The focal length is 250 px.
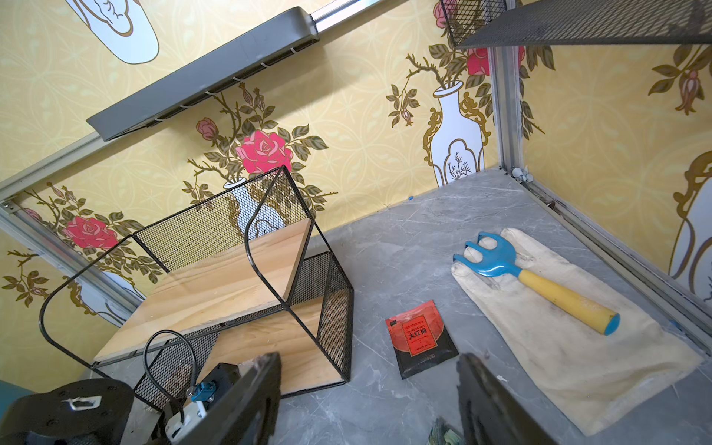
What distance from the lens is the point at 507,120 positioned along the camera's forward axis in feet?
1.852

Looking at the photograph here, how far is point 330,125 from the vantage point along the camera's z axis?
577mm

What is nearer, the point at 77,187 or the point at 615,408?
the point at 615,408

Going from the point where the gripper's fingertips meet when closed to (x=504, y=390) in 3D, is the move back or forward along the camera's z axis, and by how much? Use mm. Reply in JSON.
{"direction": "back", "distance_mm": 21}

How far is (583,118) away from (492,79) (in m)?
0.222

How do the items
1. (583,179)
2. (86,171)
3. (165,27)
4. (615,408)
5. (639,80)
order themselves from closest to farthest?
1. (615,408)
2. (639,80)
3. (583,179)
4. (165,27)
5. (86,171)

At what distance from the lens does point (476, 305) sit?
0.360m

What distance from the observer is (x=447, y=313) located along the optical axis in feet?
1.209

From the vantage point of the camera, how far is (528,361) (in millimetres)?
286

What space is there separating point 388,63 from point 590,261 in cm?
47.7

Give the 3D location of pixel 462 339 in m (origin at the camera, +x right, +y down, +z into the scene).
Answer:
(0.132, 0.143, 0.333)

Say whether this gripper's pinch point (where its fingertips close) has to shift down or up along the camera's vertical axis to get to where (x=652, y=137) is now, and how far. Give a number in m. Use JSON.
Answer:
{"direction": "up", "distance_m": 0.149}

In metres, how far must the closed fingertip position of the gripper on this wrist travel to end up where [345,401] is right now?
0.288

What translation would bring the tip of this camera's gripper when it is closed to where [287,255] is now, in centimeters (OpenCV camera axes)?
(-10.0, -1.2, 23.1)

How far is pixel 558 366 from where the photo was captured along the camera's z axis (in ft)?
0.887

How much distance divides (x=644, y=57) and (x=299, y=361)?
570mm

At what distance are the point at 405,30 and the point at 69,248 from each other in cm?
101.1

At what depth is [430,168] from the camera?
2.097 ft

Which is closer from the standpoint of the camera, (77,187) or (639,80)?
(639,80)

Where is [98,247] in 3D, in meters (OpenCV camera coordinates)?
(-0.749, 0.060, 0.703)

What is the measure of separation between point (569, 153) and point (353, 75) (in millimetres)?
434

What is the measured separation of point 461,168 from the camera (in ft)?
2.113

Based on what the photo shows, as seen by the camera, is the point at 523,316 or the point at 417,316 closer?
the point at 523,316

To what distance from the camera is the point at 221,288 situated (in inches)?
12.86

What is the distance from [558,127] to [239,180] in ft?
2.272

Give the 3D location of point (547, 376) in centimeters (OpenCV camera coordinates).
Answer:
(19.8, 15.3, 26.9)

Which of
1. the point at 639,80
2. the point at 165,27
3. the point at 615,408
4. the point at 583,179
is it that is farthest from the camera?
the point at 165,27
